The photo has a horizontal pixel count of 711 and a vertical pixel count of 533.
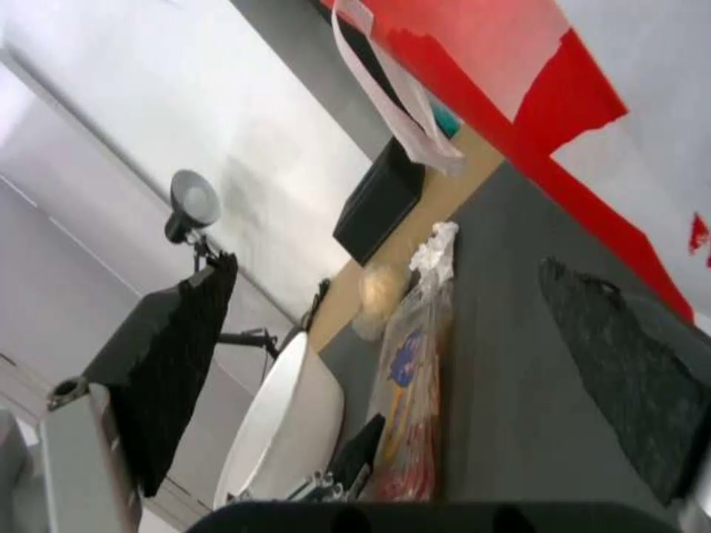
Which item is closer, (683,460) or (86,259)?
(683,460)

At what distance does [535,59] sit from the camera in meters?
0.138

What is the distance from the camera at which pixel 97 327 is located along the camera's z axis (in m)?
1.174

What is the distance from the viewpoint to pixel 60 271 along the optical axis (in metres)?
1.163

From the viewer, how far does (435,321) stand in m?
0.420

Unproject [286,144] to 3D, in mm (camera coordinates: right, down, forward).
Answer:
(-174, -230, 913)

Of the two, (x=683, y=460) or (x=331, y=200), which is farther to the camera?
(x=331, y=200)

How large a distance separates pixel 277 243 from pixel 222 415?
24.01 inches

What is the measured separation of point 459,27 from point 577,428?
8.33 inches

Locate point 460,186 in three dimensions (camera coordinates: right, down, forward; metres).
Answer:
(0.179, -0.103, 0.625)

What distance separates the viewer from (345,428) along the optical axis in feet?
1.727

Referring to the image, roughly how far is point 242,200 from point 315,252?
0.238 m

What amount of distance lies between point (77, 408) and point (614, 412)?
0.118m

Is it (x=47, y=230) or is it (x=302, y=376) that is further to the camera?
(x=47, y=230)

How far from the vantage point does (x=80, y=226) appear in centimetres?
124.1

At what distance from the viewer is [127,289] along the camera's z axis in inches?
50.35

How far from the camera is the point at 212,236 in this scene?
1166mm
